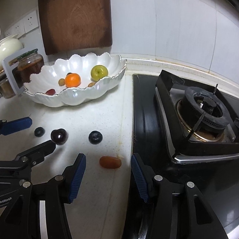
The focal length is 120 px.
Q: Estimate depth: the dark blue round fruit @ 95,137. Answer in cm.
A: 17.8 centimeters
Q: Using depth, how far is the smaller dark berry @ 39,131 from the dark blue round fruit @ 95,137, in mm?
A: 116 millimeters
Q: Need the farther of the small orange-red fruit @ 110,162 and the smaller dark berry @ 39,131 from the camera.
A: the smaller dark berry
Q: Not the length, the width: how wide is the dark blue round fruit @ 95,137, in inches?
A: 0.9 inches
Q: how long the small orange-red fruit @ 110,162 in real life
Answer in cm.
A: 3.0 centimeters
